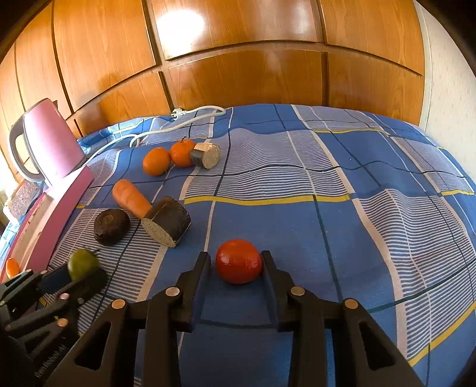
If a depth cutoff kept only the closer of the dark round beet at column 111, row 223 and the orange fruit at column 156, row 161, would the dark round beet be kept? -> yes
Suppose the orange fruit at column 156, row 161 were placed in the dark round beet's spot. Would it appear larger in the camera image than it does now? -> yes
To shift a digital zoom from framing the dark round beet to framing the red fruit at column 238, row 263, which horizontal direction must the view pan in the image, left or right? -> right
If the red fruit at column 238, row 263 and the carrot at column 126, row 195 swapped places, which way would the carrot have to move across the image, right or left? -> right
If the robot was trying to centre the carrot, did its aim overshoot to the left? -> no
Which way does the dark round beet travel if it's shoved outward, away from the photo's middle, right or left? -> left
